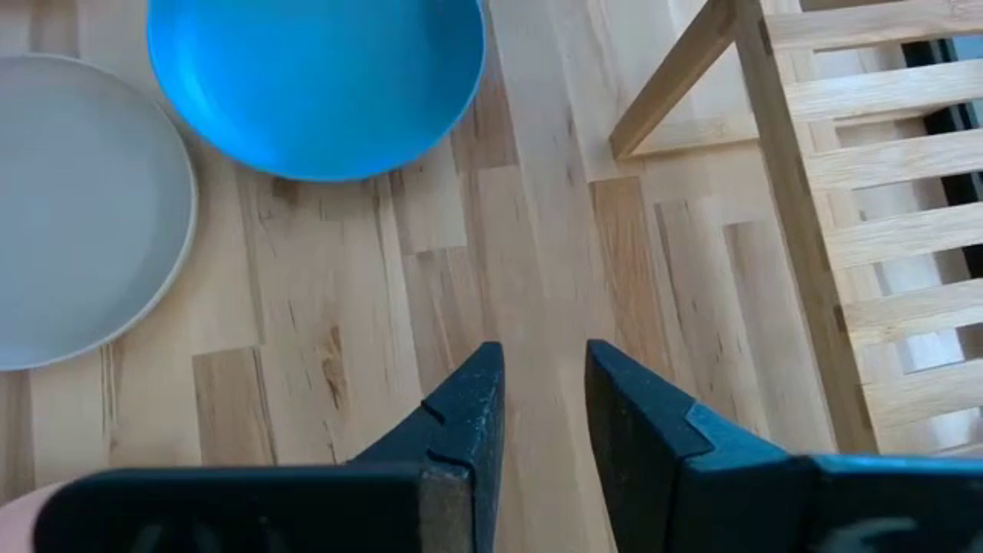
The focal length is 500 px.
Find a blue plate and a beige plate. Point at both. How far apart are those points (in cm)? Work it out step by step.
Blue plate: at (323, 85), depth ≈ 32.2 cm
Beige plate: at (97, 175), depth ≈ 30.6 cm
Gap across the image ≈ 14.9 cm
Depth gap = 32.2 - 30.6 = 1.6 cm
Total distance = sqrt(gap across the image^2 + depth gap^2) = sqrt(14.9^2 + 1.6^2) = 15.0 cm
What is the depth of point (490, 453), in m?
0.070
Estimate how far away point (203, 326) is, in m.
0.303
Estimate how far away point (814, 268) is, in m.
0.177
